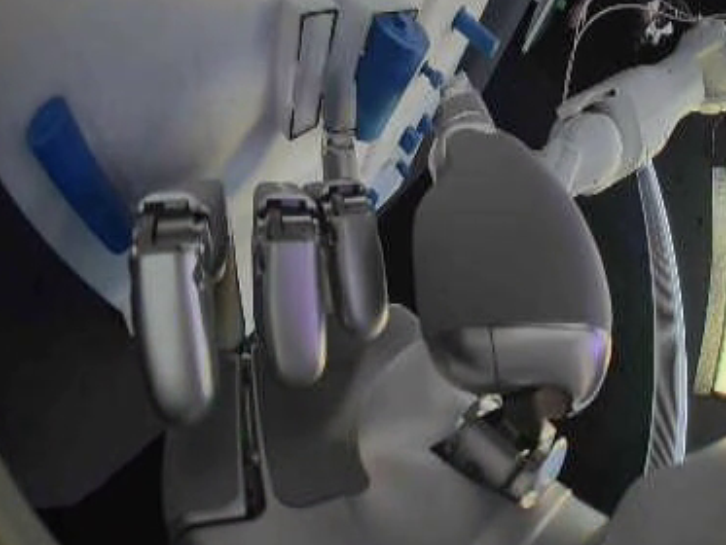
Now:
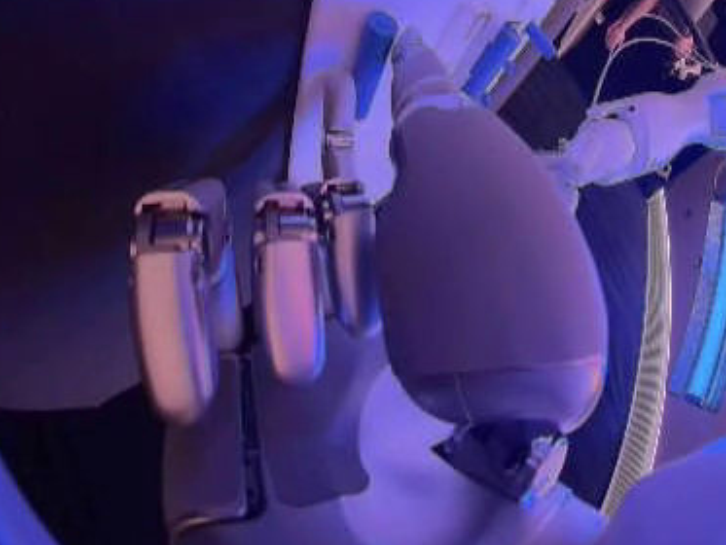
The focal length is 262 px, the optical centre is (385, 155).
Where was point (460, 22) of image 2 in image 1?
[285, 38]
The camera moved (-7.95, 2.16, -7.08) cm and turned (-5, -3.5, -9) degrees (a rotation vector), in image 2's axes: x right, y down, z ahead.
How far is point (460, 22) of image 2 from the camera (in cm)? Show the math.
In image 1: (285, 38)
Lens distortion: too large to triangulate
Depth ≈ 16.8 cm
